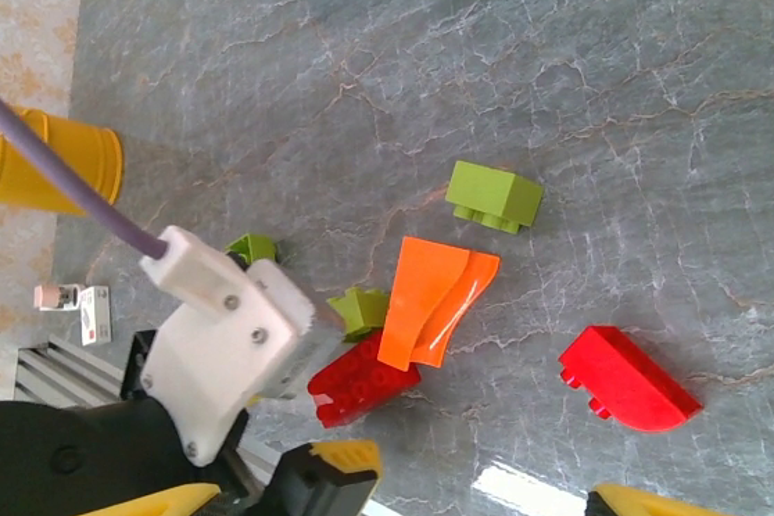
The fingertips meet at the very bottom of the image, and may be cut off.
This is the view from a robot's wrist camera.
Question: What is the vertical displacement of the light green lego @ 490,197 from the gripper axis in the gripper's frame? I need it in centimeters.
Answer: up: 1.1 cm

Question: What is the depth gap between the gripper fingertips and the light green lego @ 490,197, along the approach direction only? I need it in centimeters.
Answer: 16.4 cm

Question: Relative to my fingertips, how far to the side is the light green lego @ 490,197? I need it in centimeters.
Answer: right: 3.8 cm

